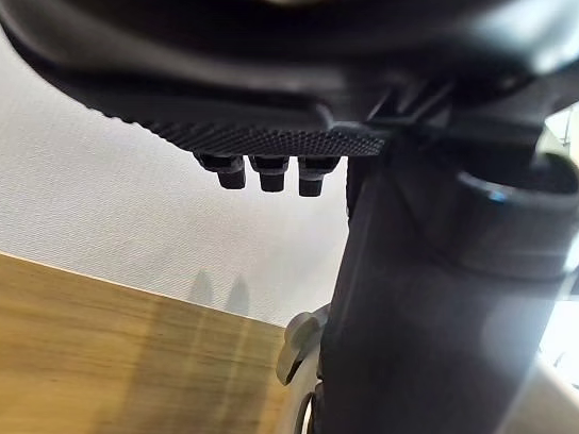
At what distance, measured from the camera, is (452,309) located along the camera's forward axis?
0.053 meters

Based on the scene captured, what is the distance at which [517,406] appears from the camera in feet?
0.209

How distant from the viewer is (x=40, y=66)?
0.052m

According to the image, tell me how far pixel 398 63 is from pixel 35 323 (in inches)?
5.24

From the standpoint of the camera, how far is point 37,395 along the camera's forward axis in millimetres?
99

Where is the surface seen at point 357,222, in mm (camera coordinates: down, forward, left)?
(1, 68, -14)

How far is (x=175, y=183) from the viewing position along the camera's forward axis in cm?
17.7

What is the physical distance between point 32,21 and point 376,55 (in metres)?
0.047

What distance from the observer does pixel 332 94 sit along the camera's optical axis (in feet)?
0.166

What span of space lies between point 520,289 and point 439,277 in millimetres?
13

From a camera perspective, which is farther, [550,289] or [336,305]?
[336,305]

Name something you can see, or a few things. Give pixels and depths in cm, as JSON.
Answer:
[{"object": "slipper", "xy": [568, 428], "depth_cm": 6.2}]

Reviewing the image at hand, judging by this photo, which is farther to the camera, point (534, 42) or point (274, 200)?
point (274, 200)

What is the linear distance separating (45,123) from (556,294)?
189 mm

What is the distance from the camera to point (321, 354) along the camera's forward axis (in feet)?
0.233

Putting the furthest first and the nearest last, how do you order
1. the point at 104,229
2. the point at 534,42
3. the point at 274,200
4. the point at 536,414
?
the point at 274,200
the point at 104,229
the point at 536,414
the point at 534,42

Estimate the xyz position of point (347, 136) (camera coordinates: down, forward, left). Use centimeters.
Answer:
(-1.5, 6.1, -1.1)

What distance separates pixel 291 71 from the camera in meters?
0.048
